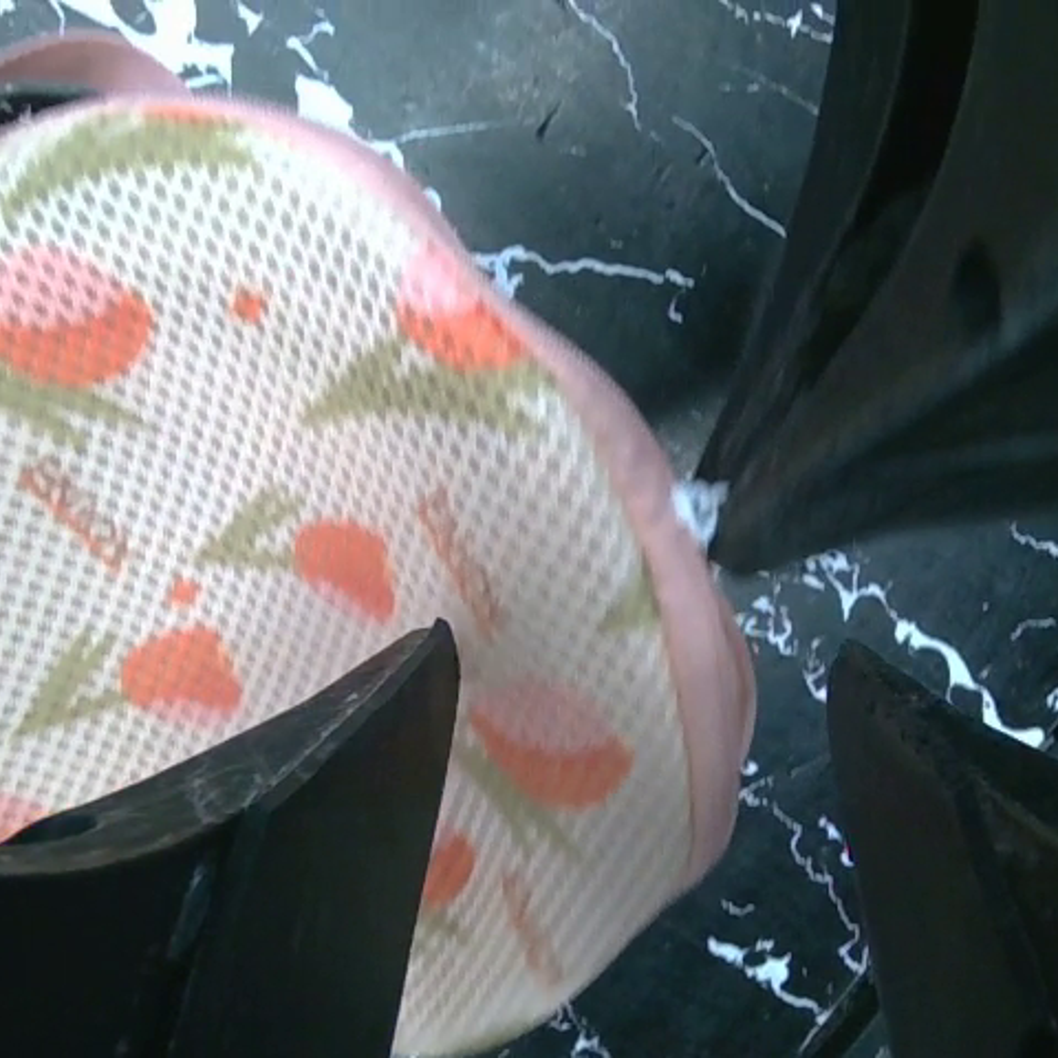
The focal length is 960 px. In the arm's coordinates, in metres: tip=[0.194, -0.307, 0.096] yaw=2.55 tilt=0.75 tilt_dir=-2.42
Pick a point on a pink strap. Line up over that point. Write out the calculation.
Pink strap: at (91, 60)
Spot straight below the gripper: (636, 658)
Error right in the picture ~ -0.095 m
Error up in the picture ~ 0.109 m
Picture right, in the arm's axes = (cos(yaw), sin(yaw)) = (cos(2.55), sin(2.55)) = (-0.830, 0.558)
Picture up, in the arm's axes = (-sin(yaw), cos(yaw)) = (-0.558, -0.830)
Move = error right * picture right + error up * picture up = -0.095 * (-0.830, 0.558) + 0.109 * (-0.558, -0.830) = (0.018, -0.143) m
Target = tip + move = (0.194, -0.307) + (0.018, -0.143) = (0.212, -0.450) m
Length of the move = sqrt(0.018**2 + (-0.143)**2) = 0.144 m
Lined up already (within 0.02 m)? 0.144 >= 0.02, so no
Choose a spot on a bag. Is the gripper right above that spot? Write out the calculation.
Bag: at (162, 435)
Spot straight below the gripper: (636, 658)
Error right in the picture ~ -0.073 m
Error up in the picture ~ 0.034 m
Picture right, in the arm's axes = (cos(yaw), sin(yaw)) = (cos(2.55), sin(2.55)) = (-0.830, 0.558)
Picture up, in the arm's axes = (-sin(yaw), cos(yaw)) = (-0.558, -0.830)
Move = error right * picture right + error up * picture up = -0.073 * (-0.830, 0.558) + 0.034 * (-0.558, -0.830) = (0.042, -0.069) m
Target = tip + move = (0.194, -0.307) + (0.042, -0.069) = (0.236, -0.376) m
Length of the move = sqrt(0.042**2 + (-0.069)**2) = 0.081 m
Lined up (within 0.02 m)? 0.081 >= 0.02, so no
